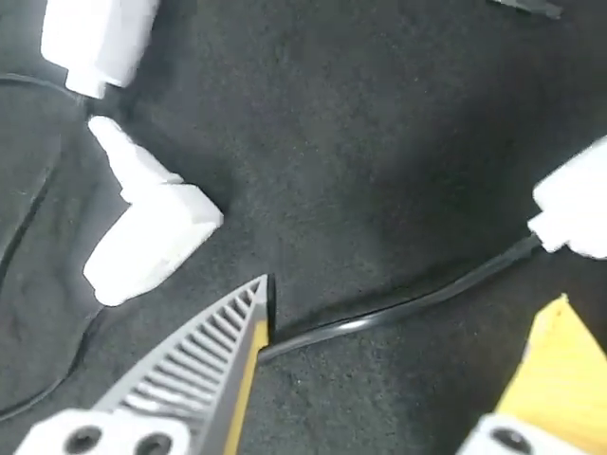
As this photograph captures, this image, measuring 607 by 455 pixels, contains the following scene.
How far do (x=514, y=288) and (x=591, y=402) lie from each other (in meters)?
0.082

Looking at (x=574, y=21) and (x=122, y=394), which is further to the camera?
(x=574, y=21)

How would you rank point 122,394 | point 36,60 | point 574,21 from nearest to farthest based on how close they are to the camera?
1. point 122,394
2. point 574,21
3. point 36,60

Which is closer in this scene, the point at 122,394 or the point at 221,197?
the point at 122,394

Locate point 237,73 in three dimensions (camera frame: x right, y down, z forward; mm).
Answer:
(-27, -64, 177)

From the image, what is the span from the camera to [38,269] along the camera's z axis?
21.1 cm

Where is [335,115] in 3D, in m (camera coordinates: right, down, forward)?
(0.013, -0.045, 0.170)

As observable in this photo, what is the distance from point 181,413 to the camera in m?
0.081

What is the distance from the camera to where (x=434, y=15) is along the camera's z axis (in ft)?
0.521

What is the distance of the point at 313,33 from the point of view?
16.9 centimetres

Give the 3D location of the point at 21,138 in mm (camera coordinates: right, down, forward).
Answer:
(-135, -43, 206)

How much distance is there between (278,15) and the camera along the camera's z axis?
6.75 inches

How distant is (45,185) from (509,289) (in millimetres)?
198

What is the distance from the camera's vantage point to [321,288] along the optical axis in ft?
0.582

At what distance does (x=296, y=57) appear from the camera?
17.1cm

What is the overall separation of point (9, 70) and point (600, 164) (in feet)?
0.810

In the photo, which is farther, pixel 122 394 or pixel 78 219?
pixel 78 219

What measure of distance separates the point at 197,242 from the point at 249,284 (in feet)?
0.208

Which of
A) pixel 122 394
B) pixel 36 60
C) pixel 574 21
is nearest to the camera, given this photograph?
pixel 122 394

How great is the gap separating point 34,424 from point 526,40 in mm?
284

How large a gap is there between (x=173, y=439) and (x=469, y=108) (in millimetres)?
144

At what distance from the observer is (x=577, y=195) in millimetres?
136

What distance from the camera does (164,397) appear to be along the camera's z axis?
0.278ft
